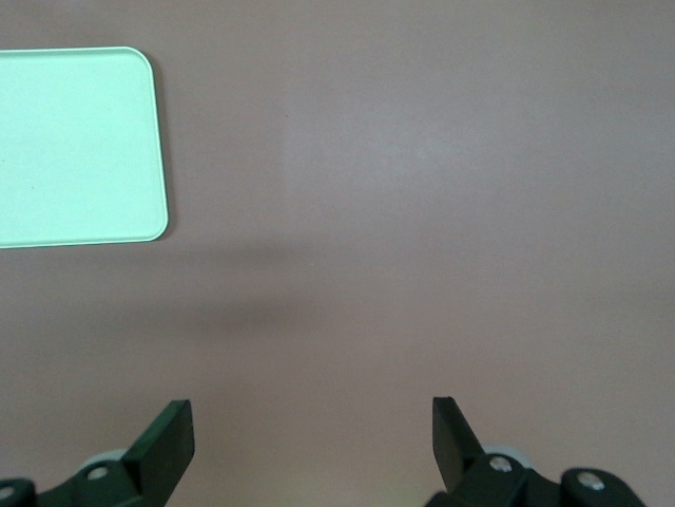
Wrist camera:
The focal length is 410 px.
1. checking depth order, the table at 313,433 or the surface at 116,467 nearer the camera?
the surface at 116,467
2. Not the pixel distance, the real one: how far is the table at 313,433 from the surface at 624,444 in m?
about 0.517 meters
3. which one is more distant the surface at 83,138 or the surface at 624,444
the surface at 624,444
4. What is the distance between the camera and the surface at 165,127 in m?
about 0.577 meters
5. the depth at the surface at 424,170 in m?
about 0.595 meters
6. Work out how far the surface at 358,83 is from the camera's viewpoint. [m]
about 0.574 meters
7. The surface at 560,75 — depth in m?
about 0.579 meters
